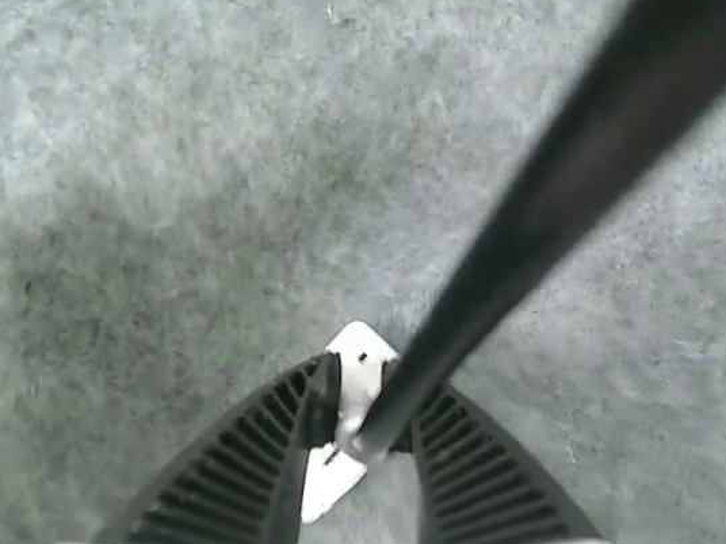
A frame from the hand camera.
Query: How far into the scene is the spot at pixel (543,498), counting from the camera in centimetres? Format: JSON
Result: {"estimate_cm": 8.6}
Query: Report the point-to-point distance between the spot at pixel (122,421) and the spot at pixel (287,115). (Unit: centimetres) Format: JSON
Result: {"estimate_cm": 10.5}
Query: The spot at pixel (122,421): less than 30 cm from camera? Format: JSON
Result: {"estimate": true}
Query: 10 cm — is the spot at pixel (87,39) closer than that to the camera? Format: JSON
Result: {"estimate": false}
Query: What's the camera depth reading for the spot at pixel (140,317) in centimetres? Format: JSON
Result: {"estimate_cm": 18.7}
